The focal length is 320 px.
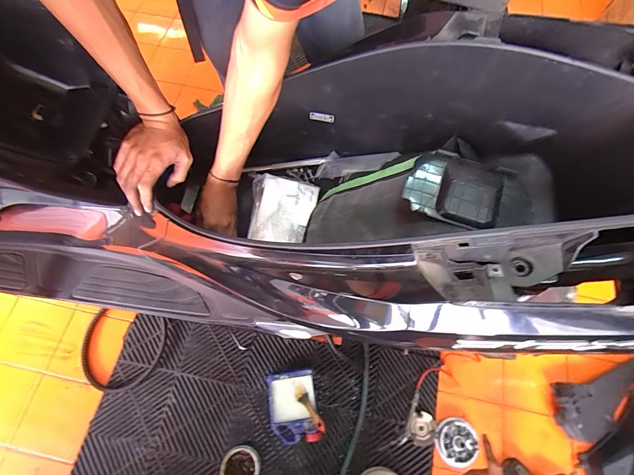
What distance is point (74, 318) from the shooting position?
100.3 centimetres

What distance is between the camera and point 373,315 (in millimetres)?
325

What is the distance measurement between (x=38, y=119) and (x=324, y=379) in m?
0.901

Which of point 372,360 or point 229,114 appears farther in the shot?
point 372,360

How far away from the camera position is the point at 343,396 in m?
0.949

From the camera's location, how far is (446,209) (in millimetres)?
426

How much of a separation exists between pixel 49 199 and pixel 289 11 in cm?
50.4

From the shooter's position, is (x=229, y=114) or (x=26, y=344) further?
(x=26, y=344)

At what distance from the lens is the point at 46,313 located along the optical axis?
1.040 meters

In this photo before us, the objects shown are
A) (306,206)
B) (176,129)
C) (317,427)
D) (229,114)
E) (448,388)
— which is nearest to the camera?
(229,114)

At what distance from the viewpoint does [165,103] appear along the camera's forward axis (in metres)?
0.492

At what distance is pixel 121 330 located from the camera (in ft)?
3.254

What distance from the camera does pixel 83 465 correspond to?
867mm

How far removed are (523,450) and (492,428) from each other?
8.4 centimetres

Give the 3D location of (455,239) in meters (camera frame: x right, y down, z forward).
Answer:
(0.136, 0.002, 0.309)

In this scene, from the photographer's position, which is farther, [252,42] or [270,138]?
[270,138]

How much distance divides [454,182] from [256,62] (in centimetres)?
30.4

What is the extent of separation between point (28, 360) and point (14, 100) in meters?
0.791

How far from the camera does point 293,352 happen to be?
1.003 meters

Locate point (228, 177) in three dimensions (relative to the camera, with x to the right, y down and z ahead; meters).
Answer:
(-0.156, -0.106, 0.562)

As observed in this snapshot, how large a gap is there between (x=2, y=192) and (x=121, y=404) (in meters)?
0.692

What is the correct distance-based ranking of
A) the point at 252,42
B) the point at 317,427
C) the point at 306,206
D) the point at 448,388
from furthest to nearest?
the point at 448,388
the point at 317,427
the point at 306,206
the point at 252,42

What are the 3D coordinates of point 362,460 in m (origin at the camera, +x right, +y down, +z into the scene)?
(0.129, 0.624, 0.885)
